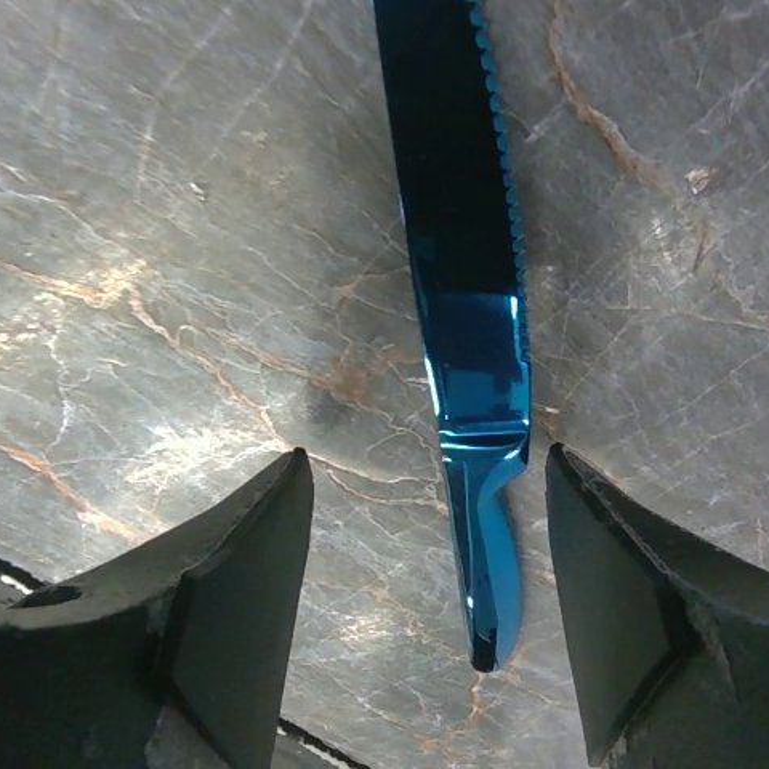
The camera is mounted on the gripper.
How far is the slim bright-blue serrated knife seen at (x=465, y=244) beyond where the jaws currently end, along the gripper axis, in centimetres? 0.9
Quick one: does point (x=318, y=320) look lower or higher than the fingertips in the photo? higher
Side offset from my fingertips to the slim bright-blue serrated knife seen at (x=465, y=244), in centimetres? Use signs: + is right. +0.6
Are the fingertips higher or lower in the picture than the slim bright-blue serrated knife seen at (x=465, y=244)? lower
